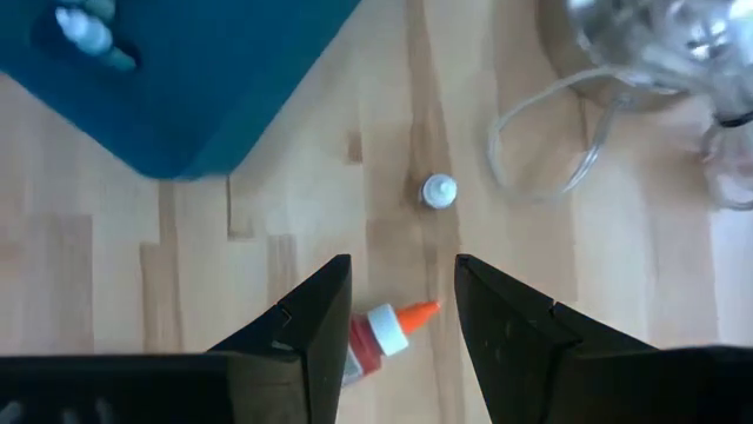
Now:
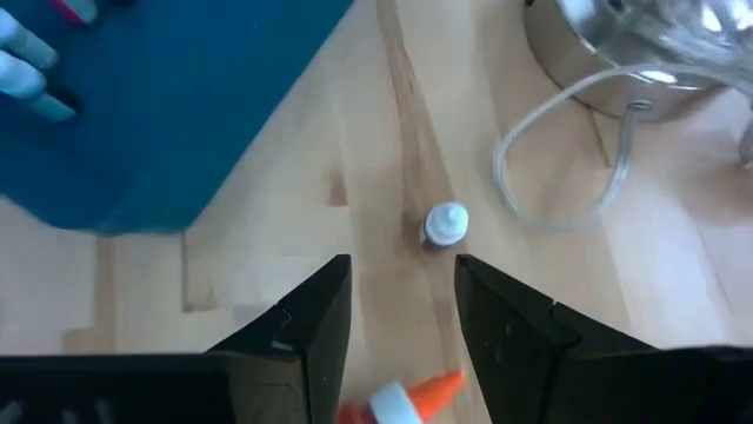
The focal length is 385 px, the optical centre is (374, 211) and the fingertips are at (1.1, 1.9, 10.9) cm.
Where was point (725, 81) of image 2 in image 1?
[689, 91]
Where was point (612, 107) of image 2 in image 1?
[600, 98]
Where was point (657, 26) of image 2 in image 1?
[645, 34]
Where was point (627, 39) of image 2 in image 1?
[620, 40]
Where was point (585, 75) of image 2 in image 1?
[578, 70]
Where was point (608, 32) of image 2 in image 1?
[603, 30]
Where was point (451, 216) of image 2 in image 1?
[442, 187]
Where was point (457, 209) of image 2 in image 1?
[448, 181]
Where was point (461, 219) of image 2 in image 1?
[451, 190]
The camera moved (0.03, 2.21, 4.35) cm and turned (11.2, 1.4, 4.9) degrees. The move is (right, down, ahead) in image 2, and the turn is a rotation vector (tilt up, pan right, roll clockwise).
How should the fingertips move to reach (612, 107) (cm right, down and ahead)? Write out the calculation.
Same point in image 1: (600, 98)
Lens distortion: small
With the camera's turn undone = (600, 98) rotated by (-11.2, -1.4, -4.9) degrees = (572, 160)
Parallax in y = 160 - 107 = 53 px
Pixels from centre = 160 - 211 = -51 px
Depth = (focal length * move down - pixels from centre * move ahead) / parallax = (385 * 2.21 - (-51) * 4.35) / 53 = (850.85 - (-221.85)) / 53 = 1072.7 / 53 = 20.2 cm
Right of the camera = (x - centre x) * depth / focal length = (612 - 374) * 20.2 / 385 = 12.5 cm
Down from the camera = (y - centre y) * depth / focal length = (107 - 211) * 20.2 / 385 = -5.5 cm
From the fingertips = (right, down, depth) - fingertips = (12.5, -5.5, 20.2) - (1.1, 1.9, 10.9) = (11.4, -7.4, 9.3) cm
Would closing now pinch that exact spot? no
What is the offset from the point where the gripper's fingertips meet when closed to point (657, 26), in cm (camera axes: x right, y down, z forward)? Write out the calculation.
Same point in image 1: (645, 34)
Lens distortion: small
With the camera's turn undone = (645, 34) rotated by (-11.2, -1.4, -4.9) degrees = (601, 101)
Parallax in y = 101 - 26 = 75 px
Pixels from centre = 101 - 211 = -110 px
Depth = (focal length * move down - pixels from centre * move ahead) / parallax = (385 * 2.21 - (-110) * 4.35) / 75 = (850.85 - (-478.5)) / 75 = 1329.35 / 75 = 17.7 cm
Right of the camera: about 13.2 cm
Down from the camera: about -8.6 cm
From the fingertips = (right, down, depth) - fingertips = (13.2, -8.6, 17.7) - (1.1, 1.9, 10.9) = (12.1, -10.5, 6.8) cm
Would closing now pinch that exact spot? no
